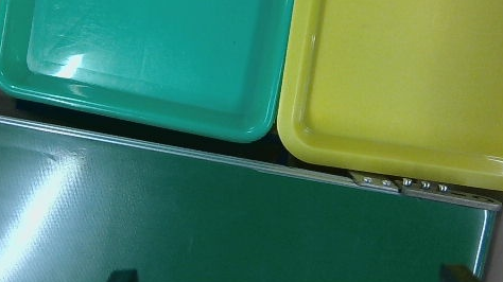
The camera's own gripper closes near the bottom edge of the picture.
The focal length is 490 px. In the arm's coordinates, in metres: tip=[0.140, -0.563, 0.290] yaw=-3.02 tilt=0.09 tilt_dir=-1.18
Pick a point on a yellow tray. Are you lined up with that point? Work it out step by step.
Yellow tray: pixel (436, 63)
Where the gripper would land: (272, 167)
Error right in the picture ≈ 0.148 m
Error up in the picture ≈ 0.081 m
Picture right, in the arm's axes = (cos(yaw), sin(yaw)) = (cos(-3.02), sin(-3.02)) = (-0.993, -0.121)
Picture up, in the arm's axes = (-sin(yaw), cos(yaw)) = (0.121, -0.993)
Move = error right · picture right + error up · picture up = 0.148 · (-0.993, -0.121) + 0.081 · (0.121, -0.993) = (-0.137, -0.098) m
New position = tip + move = (0.140, -0.563) + (-0.137, -0.098) = (0.003, -0.661) m
Distance to move = √((-0.137)² + (-0.098)²) = 0.168 m
Lined up (within 0.02 m)? 0.168 ≥ 0.02, so no
